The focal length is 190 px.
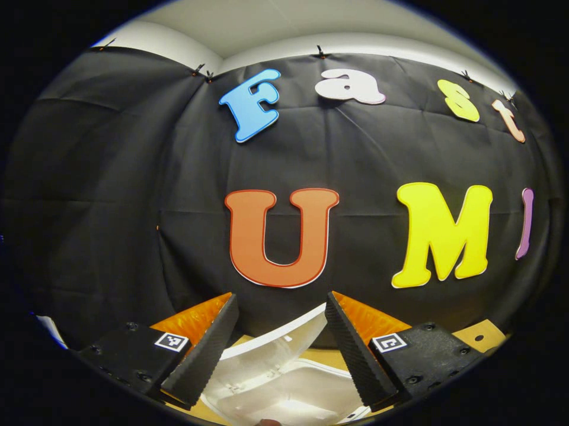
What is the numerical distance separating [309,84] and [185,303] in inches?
37.81

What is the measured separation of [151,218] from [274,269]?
440 mm

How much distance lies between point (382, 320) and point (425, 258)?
0.39 m

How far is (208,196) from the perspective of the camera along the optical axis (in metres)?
0.54

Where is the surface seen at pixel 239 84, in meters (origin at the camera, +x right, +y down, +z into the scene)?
(-0.180, -0.574, 0.564)

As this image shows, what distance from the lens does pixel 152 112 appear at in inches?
18.23

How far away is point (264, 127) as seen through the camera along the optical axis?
1.706 feet

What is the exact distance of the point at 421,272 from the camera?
34.9cm

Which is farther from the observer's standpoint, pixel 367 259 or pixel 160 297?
pixel 160 297

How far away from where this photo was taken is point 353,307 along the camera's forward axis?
10.9cm

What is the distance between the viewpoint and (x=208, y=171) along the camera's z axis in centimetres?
54.5

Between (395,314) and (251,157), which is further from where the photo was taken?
(251,157)

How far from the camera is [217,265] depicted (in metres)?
0.51

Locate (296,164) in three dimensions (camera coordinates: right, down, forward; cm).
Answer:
(3.1, -14.7, 49.1)

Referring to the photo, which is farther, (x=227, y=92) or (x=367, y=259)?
(x=227, y=92)

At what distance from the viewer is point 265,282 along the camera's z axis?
464mm

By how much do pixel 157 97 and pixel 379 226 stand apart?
2.898 feet

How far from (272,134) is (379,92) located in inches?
15.11

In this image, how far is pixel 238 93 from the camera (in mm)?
556

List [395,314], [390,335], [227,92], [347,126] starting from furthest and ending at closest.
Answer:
[227,92], [347,126], [395,314], [390,335]

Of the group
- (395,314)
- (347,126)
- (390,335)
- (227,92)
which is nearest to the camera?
(390,335)

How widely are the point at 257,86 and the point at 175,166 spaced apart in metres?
0.44

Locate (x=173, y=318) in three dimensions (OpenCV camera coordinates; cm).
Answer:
(-7.0, 7.5, 8.6)
